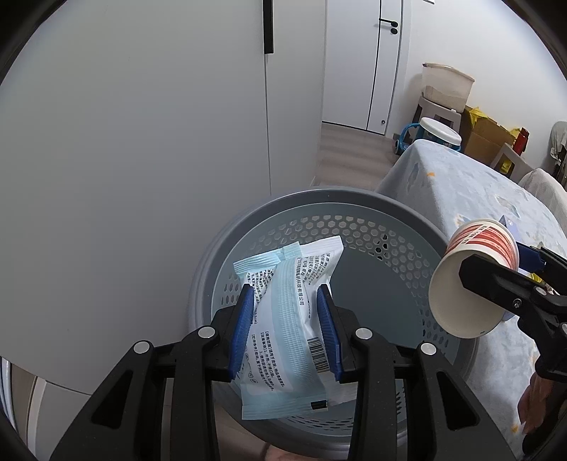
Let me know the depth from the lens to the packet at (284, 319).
Approx. 10.3 cm
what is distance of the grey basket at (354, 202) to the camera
Approx. 25.1 cm
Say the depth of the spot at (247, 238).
Approx. 22.9 cm
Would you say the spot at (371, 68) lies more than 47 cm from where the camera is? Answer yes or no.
Yes
